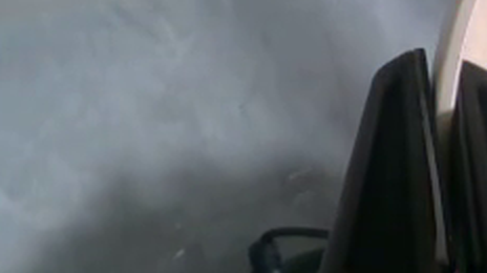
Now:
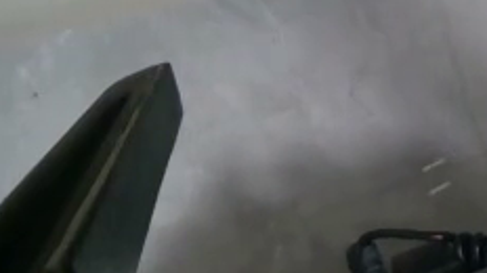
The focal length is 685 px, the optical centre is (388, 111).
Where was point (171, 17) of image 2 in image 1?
[67, 23]
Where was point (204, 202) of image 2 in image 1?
[91, 207]
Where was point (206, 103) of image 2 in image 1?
[100, 110]
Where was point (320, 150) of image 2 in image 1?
[210, 160]
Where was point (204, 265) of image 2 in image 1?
[88, 270]
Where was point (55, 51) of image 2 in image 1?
out of view
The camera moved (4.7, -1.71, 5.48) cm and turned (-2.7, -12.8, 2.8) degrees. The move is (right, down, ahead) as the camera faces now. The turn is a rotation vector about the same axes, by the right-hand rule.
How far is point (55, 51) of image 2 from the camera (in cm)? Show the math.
Same point in image 1: out of view, so can't triangulate
Estimated depth ≈ 65.2 cm
